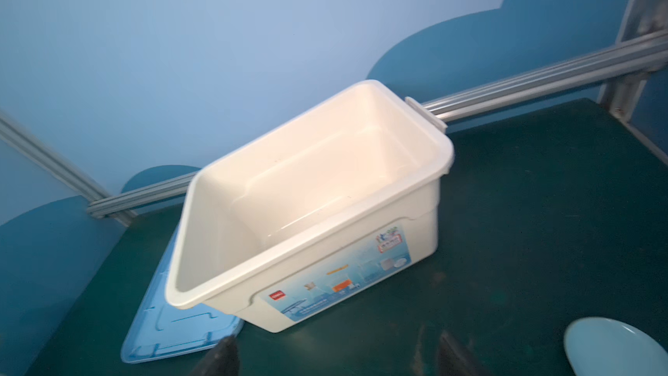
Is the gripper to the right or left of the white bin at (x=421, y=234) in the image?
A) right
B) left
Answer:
B
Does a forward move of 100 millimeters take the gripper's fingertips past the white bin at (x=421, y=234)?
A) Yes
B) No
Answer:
B
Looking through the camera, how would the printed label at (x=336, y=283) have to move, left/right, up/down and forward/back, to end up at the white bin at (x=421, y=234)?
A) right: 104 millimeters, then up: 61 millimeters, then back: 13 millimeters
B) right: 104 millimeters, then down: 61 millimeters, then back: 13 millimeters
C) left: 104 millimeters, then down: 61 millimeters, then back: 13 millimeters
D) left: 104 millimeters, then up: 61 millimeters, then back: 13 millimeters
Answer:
A
